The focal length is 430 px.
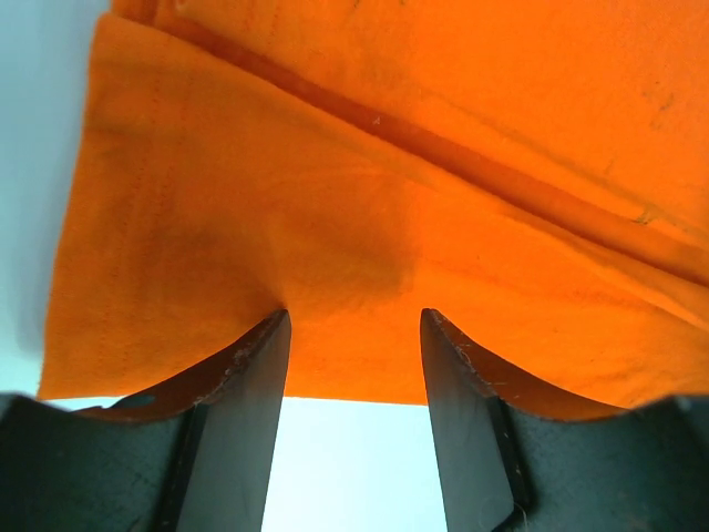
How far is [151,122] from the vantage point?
11.0 centimetres

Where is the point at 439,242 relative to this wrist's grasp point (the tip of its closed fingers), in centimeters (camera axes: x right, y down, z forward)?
(3.3, -2.5, 0.9)

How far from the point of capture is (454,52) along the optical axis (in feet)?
0.42

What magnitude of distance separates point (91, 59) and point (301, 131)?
52 millimetres

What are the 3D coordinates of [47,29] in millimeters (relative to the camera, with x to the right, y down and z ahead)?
(-70, -53, 100)

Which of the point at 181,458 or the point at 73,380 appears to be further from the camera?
the point at 73,380

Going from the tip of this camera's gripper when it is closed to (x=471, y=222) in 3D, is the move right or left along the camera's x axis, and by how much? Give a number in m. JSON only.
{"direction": "right", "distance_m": 0.045}

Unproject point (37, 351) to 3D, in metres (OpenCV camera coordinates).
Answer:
(-0.099, 0.028, 0.134)

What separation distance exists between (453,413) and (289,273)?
7.0 centimetres

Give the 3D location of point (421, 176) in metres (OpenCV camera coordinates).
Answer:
(0.022, -0.028, 0.143)

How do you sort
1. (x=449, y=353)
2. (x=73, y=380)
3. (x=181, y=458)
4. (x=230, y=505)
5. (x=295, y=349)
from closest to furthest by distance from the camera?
(x=181, y=458)
(x=230, y=505)
(x=449, y=353)
(x=73, y=380)
(x=295, y=349)

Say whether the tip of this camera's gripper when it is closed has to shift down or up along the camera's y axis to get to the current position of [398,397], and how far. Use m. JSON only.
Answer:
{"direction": "down", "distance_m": 0.042}

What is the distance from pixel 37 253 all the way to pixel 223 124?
6.4 cm

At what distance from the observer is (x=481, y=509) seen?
8.1 centimetres

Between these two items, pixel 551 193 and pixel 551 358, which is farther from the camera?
pixel 551 358

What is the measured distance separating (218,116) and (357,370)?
109 mm

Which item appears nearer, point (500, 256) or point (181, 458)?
point (181, 458)

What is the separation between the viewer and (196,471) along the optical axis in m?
0.07

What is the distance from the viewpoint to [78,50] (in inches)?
4.06

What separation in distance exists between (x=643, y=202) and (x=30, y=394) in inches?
9.50

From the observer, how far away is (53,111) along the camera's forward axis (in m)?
0.11

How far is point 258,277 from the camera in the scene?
0.466 ft

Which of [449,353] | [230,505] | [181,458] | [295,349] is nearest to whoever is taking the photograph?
[181,458]

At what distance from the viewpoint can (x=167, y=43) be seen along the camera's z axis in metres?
0.10

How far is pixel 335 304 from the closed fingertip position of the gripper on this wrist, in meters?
0.009

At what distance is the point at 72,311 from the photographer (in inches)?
4.79

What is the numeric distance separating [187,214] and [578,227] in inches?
5.91
